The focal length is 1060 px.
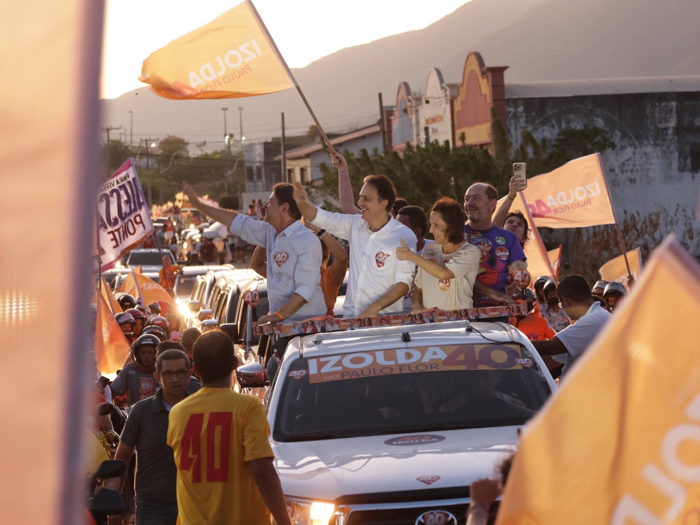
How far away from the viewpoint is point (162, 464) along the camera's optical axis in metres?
5.59

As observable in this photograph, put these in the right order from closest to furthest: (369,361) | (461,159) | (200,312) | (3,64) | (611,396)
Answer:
(3,64) < (611,396) < (369,361) < (200,312) < (461,159)

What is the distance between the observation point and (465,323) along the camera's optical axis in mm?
6415

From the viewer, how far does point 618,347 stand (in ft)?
6.99

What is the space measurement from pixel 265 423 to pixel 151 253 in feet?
92.3

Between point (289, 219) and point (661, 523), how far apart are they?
5678 mm

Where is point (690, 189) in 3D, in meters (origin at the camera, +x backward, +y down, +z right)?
(-35.01, -2.40, 11.23)

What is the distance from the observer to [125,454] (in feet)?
18.6

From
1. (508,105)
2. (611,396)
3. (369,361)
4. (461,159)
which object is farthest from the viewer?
(508,105)

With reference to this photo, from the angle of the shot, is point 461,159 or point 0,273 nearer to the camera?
point 0,273

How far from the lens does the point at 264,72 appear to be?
8.48m

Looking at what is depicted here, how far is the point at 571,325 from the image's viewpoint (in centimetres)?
665

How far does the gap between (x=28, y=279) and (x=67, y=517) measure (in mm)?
394

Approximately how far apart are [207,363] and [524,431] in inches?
96.1

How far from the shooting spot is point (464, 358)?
5.91m

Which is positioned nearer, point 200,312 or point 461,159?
point 200,312

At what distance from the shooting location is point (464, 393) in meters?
5.82

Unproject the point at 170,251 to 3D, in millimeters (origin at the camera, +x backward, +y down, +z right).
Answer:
(-35680, -361, -6081)

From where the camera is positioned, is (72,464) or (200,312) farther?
(200,312)

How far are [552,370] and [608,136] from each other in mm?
29033

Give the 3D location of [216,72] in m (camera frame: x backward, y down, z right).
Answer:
(-8.38, -1.51, -1.06)

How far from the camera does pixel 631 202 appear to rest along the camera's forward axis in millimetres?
34893

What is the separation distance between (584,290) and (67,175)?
18.3ft
